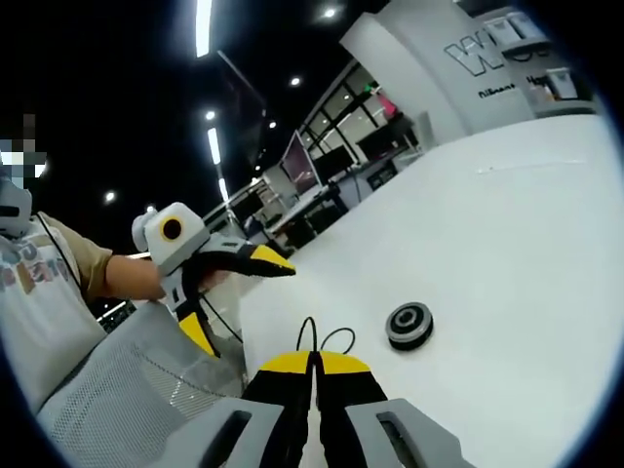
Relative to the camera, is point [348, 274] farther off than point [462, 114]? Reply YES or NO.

NO.

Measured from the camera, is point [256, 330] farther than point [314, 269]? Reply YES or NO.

NO.

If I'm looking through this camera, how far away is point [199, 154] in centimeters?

About 282.1cm.

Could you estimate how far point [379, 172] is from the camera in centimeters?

About 197.0cm.

